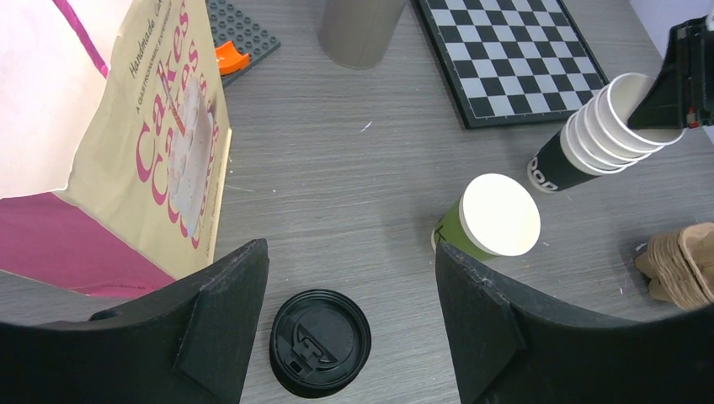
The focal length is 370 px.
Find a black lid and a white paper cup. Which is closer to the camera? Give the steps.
Black lid: at (321, 337), depth ≈ 34.4 cm
White paper cup: at (623, 94), depth ≈ 40.4 cm
Compare the depths: 34.4 < 40.4
Closer: black lid
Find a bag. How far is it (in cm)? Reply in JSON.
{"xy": [114, 145], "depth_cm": 16.3}
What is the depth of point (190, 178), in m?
0.295
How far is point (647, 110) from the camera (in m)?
0.389
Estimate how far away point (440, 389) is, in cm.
39.7
